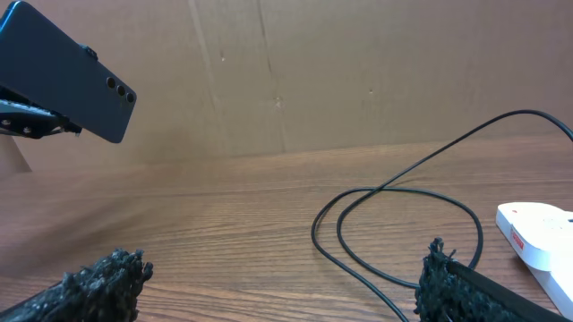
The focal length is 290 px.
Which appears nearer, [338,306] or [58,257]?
[338,306]

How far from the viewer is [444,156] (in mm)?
513

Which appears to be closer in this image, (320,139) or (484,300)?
(484,300)

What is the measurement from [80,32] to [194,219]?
0.54 meters

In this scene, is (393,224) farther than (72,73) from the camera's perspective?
Yes

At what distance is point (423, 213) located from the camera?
1.281 ft

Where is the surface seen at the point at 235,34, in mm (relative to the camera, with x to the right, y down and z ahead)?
(-96, -252, 581)

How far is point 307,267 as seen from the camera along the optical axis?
1.119 ft

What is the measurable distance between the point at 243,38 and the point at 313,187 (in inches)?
12.98

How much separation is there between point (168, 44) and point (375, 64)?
0.43 metres

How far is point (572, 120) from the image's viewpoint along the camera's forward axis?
0.51 meters

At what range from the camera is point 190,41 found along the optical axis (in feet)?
2.00

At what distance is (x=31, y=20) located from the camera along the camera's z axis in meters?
0.26

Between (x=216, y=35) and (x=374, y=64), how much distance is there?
321 mm

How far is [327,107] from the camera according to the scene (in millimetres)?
602

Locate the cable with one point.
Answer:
(407,190)

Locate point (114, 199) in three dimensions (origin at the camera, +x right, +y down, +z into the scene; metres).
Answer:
(-0.359, 0.083, 0.611)

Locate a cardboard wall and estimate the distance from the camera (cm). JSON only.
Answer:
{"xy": [359, 72], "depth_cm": 55.9}

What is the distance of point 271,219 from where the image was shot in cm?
44.1
